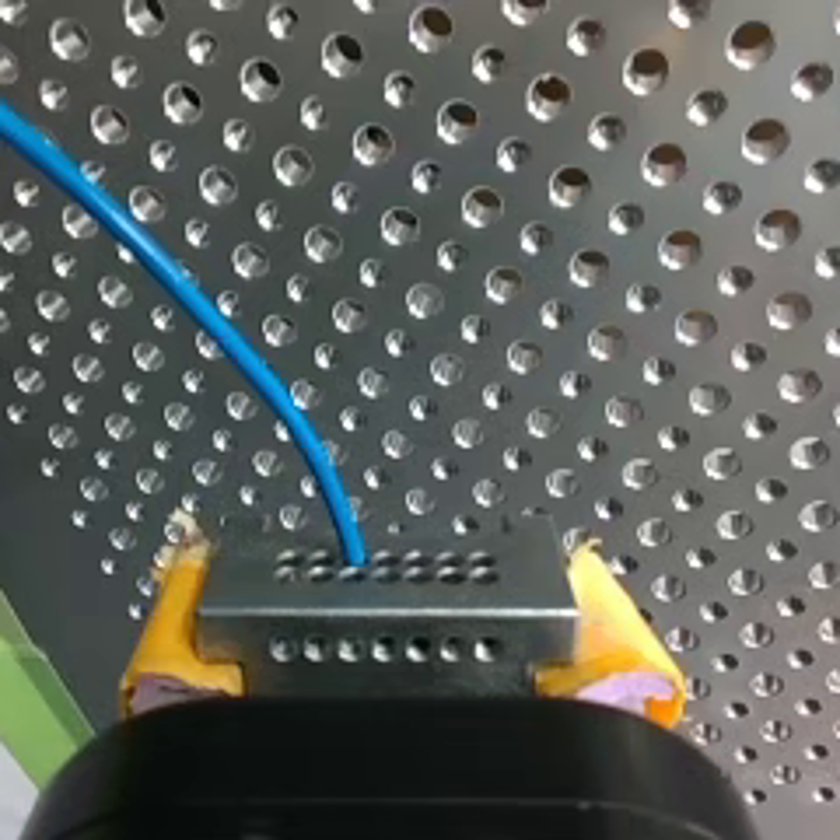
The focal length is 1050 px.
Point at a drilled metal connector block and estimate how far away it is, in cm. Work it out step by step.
Position in the image: (439, 621)
Edges: (200, 611), (575, 606)
Size in the image = √((575 − 200)² + (611 − 606)²) = 375 px
Physical size ≈ 4.0 cm
Depth = focal length × physical size ÷ size in the image = 1050 × 4.0 ÷ 375 = 11.2 cm
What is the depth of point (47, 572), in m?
0.350
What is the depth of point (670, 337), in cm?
24.8
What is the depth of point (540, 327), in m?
0.254
